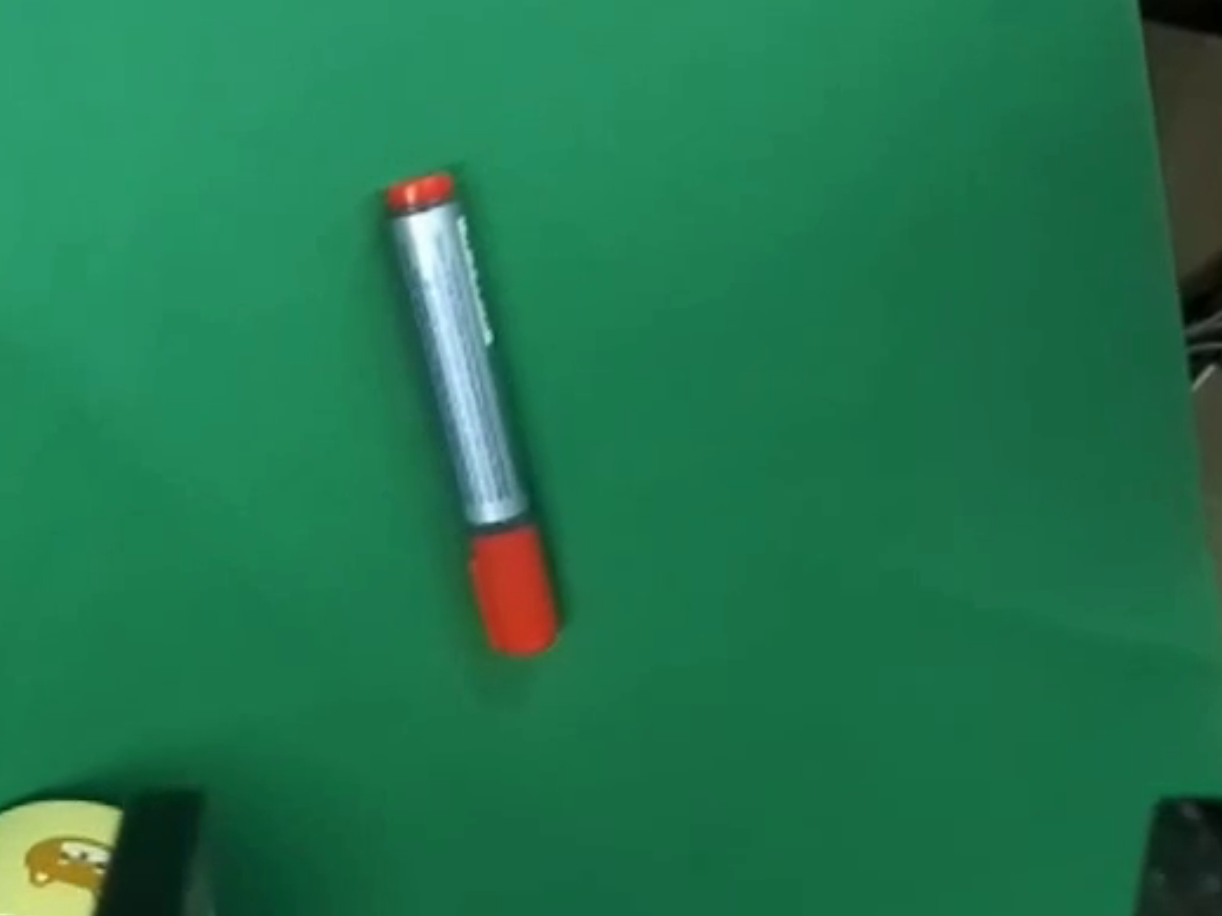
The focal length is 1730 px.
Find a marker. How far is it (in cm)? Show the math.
Location: (465, 387)
Endpoints: (421, 178), (528, 656)
Span in pixels = sqrt((528 - 421)**2 + (656 - 178)**2) = 490 px
Actual span ~ 12.8 cm
Distance from the camera = focal length * actual span / span in pixels = 1730 * 12.8 / 490 = 45.2 cm
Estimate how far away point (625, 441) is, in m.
0.460
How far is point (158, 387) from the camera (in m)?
0.461
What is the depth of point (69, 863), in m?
0.460
